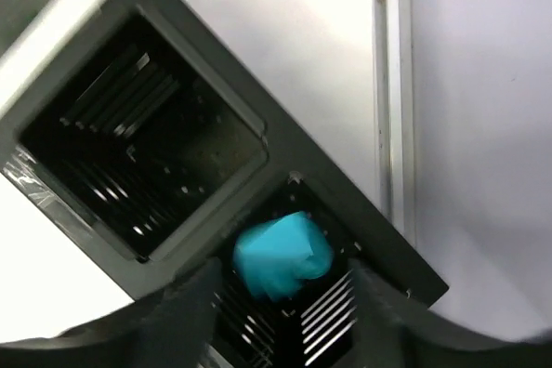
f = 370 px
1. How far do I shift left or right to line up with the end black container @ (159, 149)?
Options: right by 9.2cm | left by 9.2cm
left by 9.2cm
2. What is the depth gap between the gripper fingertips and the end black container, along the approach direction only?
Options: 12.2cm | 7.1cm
12.2cm
